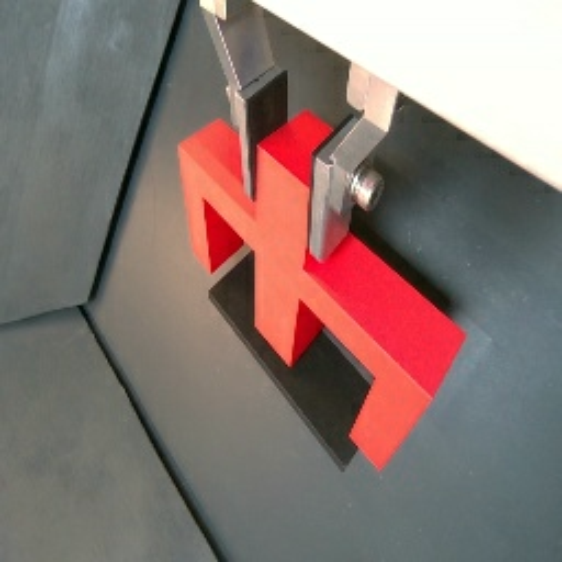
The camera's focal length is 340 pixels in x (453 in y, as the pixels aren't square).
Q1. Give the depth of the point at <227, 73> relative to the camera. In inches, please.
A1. 5 inches.

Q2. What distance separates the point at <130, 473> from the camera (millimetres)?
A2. 306 millimetres.

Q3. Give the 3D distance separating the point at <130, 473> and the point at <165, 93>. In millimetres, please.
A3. 256 millimetres.

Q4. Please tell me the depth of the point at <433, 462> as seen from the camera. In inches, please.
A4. 8 inches.

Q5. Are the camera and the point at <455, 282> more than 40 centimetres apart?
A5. No.

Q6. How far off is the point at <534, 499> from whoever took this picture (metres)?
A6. 0.17 metres.

